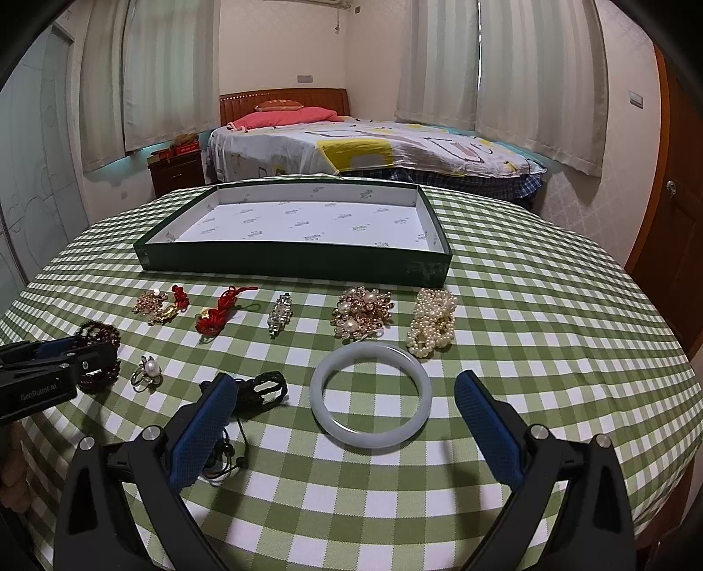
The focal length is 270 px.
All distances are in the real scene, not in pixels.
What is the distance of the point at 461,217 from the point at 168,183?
2.21 metres

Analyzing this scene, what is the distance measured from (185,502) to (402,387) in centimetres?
14.0

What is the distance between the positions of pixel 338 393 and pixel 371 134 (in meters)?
0.87

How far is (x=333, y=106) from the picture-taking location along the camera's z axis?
2.33 metres

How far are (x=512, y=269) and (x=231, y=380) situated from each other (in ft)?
0.95

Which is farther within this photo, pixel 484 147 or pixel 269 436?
pixel 484 147

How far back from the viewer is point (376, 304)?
0.19m

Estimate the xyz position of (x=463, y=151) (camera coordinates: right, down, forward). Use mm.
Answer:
(502, -621, 907)

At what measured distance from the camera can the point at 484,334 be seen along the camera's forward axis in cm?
18.3

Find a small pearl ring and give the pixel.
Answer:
(147, 372)

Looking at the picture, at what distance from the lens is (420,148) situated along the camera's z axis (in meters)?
0.70

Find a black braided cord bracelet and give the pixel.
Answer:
[259, 389]

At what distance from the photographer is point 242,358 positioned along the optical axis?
0.17 m

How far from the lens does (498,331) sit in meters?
0.18

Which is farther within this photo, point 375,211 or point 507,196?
point 507,196

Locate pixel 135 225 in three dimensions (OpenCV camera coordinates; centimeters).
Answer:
(-39.4, -14.4, 38.3)

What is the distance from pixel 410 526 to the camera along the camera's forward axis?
88mm

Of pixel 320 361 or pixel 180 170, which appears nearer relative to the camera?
pixel 320 361

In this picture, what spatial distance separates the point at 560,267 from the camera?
26.9cm
